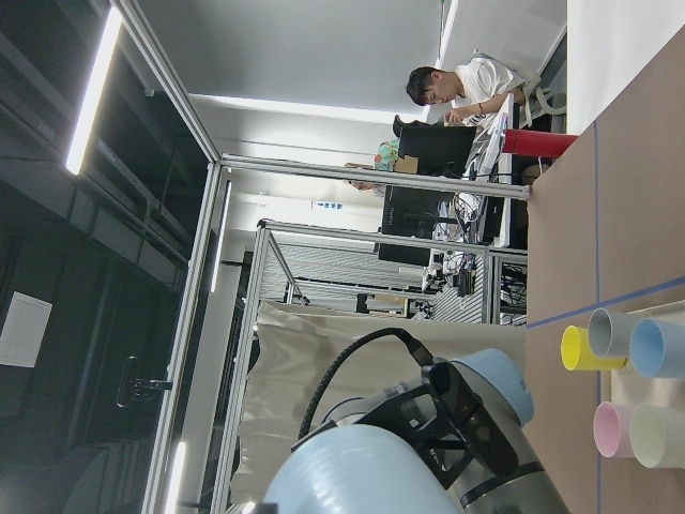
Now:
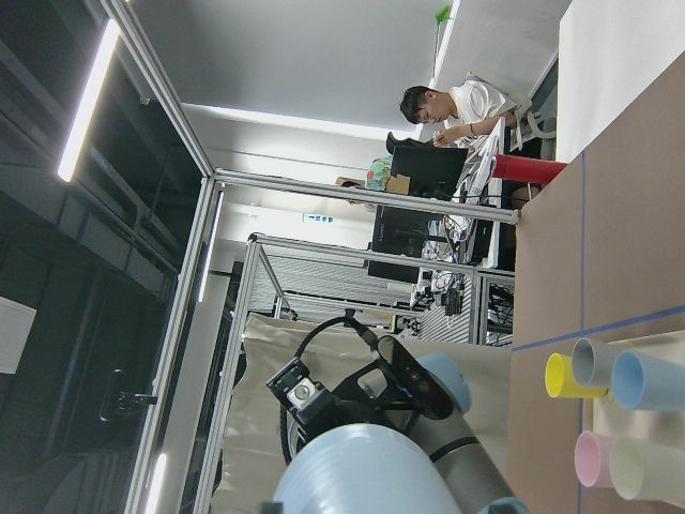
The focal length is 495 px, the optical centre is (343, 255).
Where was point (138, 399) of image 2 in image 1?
[153, 385]
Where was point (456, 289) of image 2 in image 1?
[468, 270]
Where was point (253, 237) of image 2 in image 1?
[262, 223]
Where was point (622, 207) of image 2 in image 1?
[637, 175]
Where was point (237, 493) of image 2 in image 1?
[255, 476]
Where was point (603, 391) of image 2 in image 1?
[621, 361]
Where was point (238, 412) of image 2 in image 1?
[253, 397]
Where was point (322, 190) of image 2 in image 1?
[330, 171]
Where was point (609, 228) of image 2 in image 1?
[624, 197]
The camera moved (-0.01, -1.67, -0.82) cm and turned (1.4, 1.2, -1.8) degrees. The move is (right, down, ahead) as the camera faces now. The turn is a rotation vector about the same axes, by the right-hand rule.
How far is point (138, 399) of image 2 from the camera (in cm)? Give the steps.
In image 1: (153, 385)
Lens distortion: small
Corrected for the turn = (153, 385) rotated by (-1.4, -1.2, 1.8) degrees = (135, 393)
Shift in y = 393 - 399 = -6 px, too small to triangulate
Estimated depth ≈ 128.2 cm
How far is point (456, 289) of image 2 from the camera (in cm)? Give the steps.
In image 1: (468, 270)
Lens distortion: small
Corrected for the turn = (468, 270) rotated by (-1.4, -1.2, 1.8) degrees = (456, 286)
Shift in y = 286 - 289 = -3 px, too small to triangulate
Estimated depth ≈ 221.3 cm
